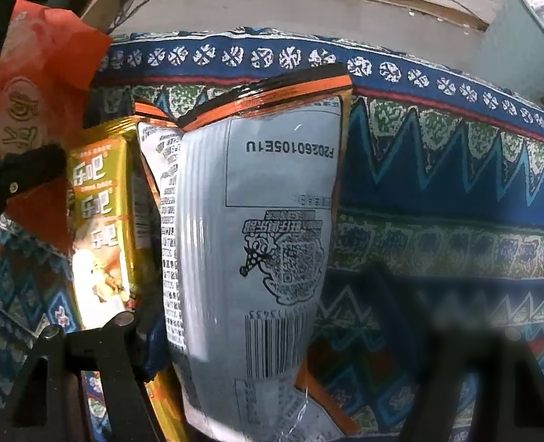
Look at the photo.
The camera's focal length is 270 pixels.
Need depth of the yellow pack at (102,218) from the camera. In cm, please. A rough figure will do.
The camera is 10 cm from the yellow pack at (102,218).

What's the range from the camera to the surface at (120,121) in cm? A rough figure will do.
Approximately 11 cm.

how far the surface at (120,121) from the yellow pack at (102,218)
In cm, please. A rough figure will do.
Around 5 cm, point to point.

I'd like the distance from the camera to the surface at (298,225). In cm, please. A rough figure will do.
The depth is 7 cm.

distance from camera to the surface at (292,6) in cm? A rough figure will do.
Roughly 52 cm.

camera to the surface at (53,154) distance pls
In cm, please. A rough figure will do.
About 10 cm from the camera.

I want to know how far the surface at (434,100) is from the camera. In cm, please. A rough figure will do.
It's roughly 10 cm from the lens.

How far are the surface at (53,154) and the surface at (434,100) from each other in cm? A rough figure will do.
Estimated: 19 cm.

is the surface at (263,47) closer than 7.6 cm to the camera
No.

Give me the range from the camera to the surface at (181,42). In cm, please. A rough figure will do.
Its depth is about 11 cm.

